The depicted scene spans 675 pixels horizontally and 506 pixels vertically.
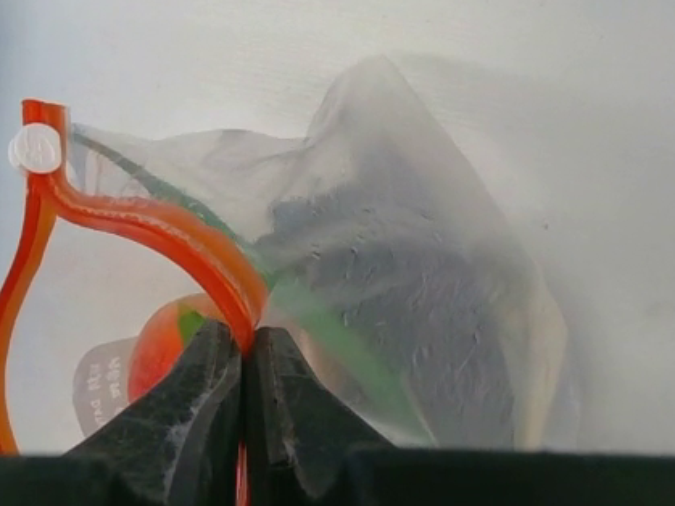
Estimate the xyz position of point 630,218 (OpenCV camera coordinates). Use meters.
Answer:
(0.161, -0.019, 0.404)

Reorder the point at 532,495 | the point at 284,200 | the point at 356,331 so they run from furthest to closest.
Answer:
the point at 284,200 > the point at 356,331 > the point at 532,495

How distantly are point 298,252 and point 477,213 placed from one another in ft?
0.34

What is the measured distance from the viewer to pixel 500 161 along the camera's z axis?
415 mm

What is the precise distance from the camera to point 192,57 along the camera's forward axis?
0.44 metres

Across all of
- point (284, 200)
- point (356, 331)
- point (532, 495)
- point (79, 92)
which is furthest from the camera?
point (79, 92)

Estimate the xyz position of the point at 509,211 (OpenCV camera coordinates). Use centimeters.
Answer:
(9.7, -2.4, 41.3)

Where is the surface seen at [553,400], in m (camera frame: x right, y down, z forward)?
(0.117, 0.081, 0.398)

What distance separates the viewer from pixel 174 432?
8.4 cm

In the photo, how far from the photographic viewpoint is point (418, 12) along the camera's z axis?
0.43 m

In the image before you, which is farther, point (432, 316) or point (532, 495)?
point (432, 316)

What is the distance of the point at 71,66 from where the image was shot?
0.45m

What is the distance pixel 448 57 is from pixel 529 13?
0.168 ft

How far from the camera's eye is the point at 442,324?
391 millimetres

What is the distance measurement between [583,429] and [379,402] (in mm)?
118

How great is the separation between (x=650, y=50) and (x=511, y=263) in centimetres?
14.2

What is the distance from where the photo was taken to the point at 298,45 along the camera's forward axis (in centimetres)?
43.5

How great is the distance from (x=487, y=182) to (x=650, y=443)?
16.6 centimetres

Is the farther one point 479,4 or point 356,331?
point 479,4

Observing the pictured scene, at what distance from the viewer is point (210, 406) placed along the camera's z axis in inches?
3.67

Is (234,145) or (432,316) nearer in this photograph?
(432,316)

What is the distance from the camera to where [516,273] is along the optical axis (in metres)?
0.40
